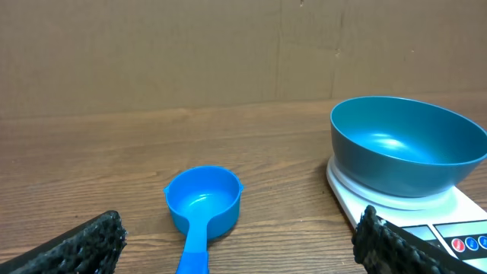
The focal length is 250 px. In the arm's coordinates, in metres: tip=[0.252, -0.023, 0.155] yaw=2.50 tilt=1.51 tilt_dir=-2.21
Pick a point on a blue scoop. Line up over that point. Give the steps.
Blue scoop: pixel (203, 190)
Where the gripper would land: below the image
Gap right in the image ≈ -0.055 m
Gap up in the image ≈ 0.186 m
Image right, in the arm's axes = (cos(yaw), sin(yaw)) = (cos(2.50), sin(2.50)) = (-0.801, 0.598)
Image up, in the arm's axes = (-sin(yaw), cos(yaw)) = (-0.598, -0.801)
Move = gap right * image right + gap up * image up = -0.055 * (-0.801, 0.598) + 0.186 * (-0.598, -0.801) = (-0.067, -0.182) m
Goal = tip + move = (0.252, -0.023) + (-0.067, -0.182) = (0.185, -0.205) m
Distance to move = sqrt((-0.067)^2 + (-0.182)^2) = 0.194 m
Already lined up (within 0.02 m)? 0.194 >= 0.02, so no
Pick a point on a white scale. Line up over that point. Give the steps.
White scale: pixel (442, 217)
Where the gripper would land: below the image
Gap right in the image ≈ 0.225 m
Gap up in the image ≈ 0.131 m
Image right, in the arm's axes = (cos(yaw), sin(yaw)) = (cos(2.50), sin(2.50)) = (-0.801, 0.598)
Image up, in the arm's axes = (-sin(yaw), cos(yaw)) = (-0.598, -0.801)
Move = gap right * image right + gap up * image up = 0.225 * (-0.801, 0.598) + 0.131 * (-0.598, -0.801) = (-0.259, 0.030) m
Goal = tip + move = (0.252, -0.023) + (-0.259, 0.030) = (-0.007, 0.007) m
Distance to move = sqrt((-0.259)^2 + 0.030^2) = 0.261 m
Already lined up (within 0.02 m)? 0.261 >= 0.02, so no
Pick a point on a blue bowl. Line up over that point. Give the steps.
Blue bowl: pixel (409, 148)
Where the gripper would land: below the image
Gap right in the image ≈ 0.239 m
Gap up in the image ≈ 0.235 m
Image right, in the arm's axes = (cos(yaw), sin(yaw)) = (cos(2.50), sin(2.50)) = (-0.801, 0.598)
Image up, in the arm's axes = (-sin(yaw), cos(yaw)) = (-0.598, -0.801)
Move = gap right * image right + gap up * image up = 0.239 * (-0.801, 0.598) + 0.235 * (-0.598, -0.801) = (-0.332, -0.045) m
Goal = tip + move = (0.252, -0.023) + (-0.332, -0.045) = (-0.080, -0.068) m
Distance to move = sqrt((-0.332)^2 + (-0.045)^2) = 0.335 m
Already lined up (within 0.02 m)? 0.335 >= 0.02, so no
